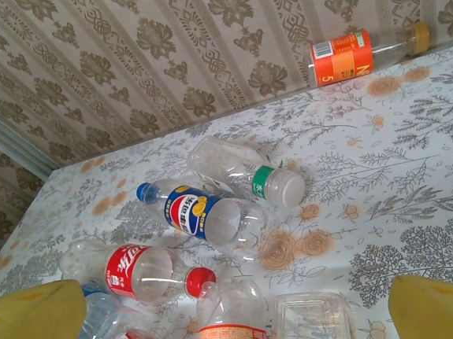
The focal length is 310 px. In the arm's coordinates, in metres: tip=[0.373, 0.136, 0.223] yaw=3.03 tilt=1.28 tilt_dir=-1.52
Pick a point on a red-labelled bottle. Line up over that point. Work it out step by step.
Red-labelled bottle: at (140, 271)
Where the gripper would land: below the image
Gap right in the image ≈ -0.190 m
Gap up in the image ≈ 0.125 m
Image right, in the arm's axes = (cos(yaw), sin(yaw)) = (cos(3.03), sin(3.03)) = (-0.994, 0.111)
Image up, in the arm's axes = (-sin(yaw), cos(yaw)) = (-0.111, -0.994)
Move = gap right × image right + gap up × image up = -0.190 × (-0.994, 0.111) + 0.125 × (-0.111, -0.994) = (0.175, -0.145) m
Goal = tip + move = (0.373, 0.136) + (0.175, -0.145) = (0.548, -0.009) m
Length of the move = √(0.175² + (-0.145)²) = 0.227 m
Lined up before the move (within 0.02 m)? 0.227 ≥ 0.02, so no
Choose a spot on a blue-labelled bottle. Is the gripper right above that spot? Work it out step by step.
Blue-labelled bottle: at (207, 216)
Where the gripper would land: below the image
Gap right in the image ≈ -0.104 m
Gap up in the image ≈ 0.164 m
Image right, in the arm's axes = (cos(yaw), sin(yaw)) = (cos(3.03), sin(3.03)) = (-0.994, 0.111)
Image up, in the arm's axes = (-sin(yaw), cos(yaw)) = (-0.111, -0.994)
Move = gap right × image right + gap up × image up = -0.104 × (-0.994, 0.111) + 0.164 × (-0.111, -0.994) = (0.085, -0.175) m
Goal = tip + move = (0.373, 0.136) + (0.085, -0.175) = (0.458, -0.039) m
Length of the move = √(0.085² + (-0.175)²) = 0.195 m
Lined up (within 0.02 m)? 0.195 ≥ 0.02, so no
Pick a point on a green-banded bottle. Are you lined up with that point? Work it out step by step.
Green-banded bottle: at (246, 171)
Where the gripper would land: below the image
Gap right in the image ≈ -0.059 m
Gap up in the image ≈ 0.222 m
Image right, in the arm's axes = (cos(yaw), sin(yaw)) = (cos(3.03), sin(3.03)) = (-0.994, 0.111)
Image up, in the arm's axes = (-sin(yaw), cos(yaw)) = (-0.111, -0.994)
Move = gap right × image right + gap up × image up = -0.059 × (-0.994, 0.111) + 0.222 × (-0.111, -0.994) = (0.034, -0.227) m
Goal = tip + move = (0.373, 0.136) + (0.034, -0.227) = (0.407, -0.091) m
Length of the move = √(0.034² + (-0.227)²) = 0.230 m
Lined up (within 0.02 m)? 0.230 ≥ 0.02, so no
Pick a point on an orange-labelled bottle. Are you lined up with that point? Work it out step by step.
Orange-labelled bottle: at (339, 56)
Where the gripper would land: below the image
Gap right in the image ≈ 0.092 m
Gap up in the image ≈ 0.364 m
Image right, in the arm's axes = (cos(yaw), sin(yaw)) = (cos(3.03), sin(3.03)) = (-0.994, 0.111)
Image up, in the arm's axes = (-sin(yaw), cos(yaw)) = (-0.111, -0.994)
Move = gap right × image right + gap up × image up = 0.092 × (-0.994, 0.111) + 0.364 × (-0.111, -0.994) = (-0.132, -0.352) m
Goal = tip + move = (0.373, 0.136) + (-0.132, -0.352) = (0.241, -0.216) m
Length of the move = √((-0.132)² + (-0.352)²) = 0.376 m
Lined up (within 0.02 m)? 0.376 ≥ 0.02, so no
